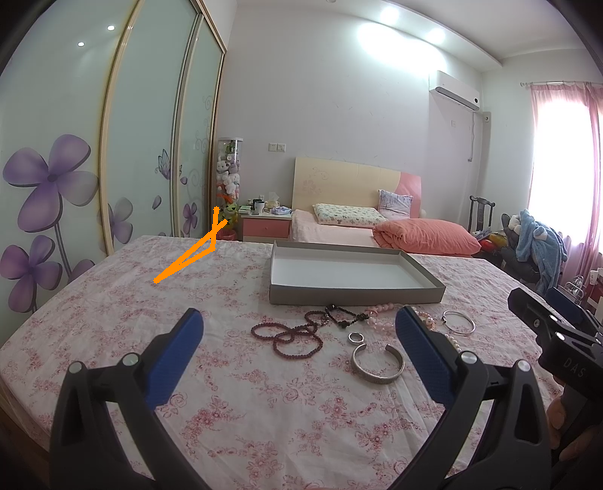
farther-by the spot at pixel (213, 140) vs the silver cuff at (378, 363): 1861 millimeters
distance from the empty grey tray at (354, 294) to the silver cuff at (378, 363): 128 millimeters
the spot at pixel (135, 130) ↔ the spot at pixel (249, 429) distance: 1316 millimeters
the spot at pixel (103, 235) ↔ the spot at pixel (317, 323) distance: 949 millimeters
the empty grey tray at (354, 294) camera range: 354 millimeters
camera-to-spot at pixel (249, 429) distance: 155 millimeters
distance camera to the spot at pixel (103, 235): 708 millimeters
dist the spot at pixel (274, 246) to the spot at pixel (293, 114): 2107 millimeters
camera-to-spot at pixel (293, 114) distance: 2118 millimeters
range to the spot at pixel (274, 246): 512 millimeters
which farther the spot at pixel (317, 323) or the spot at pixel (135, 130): the spot at pixel (135, 130)
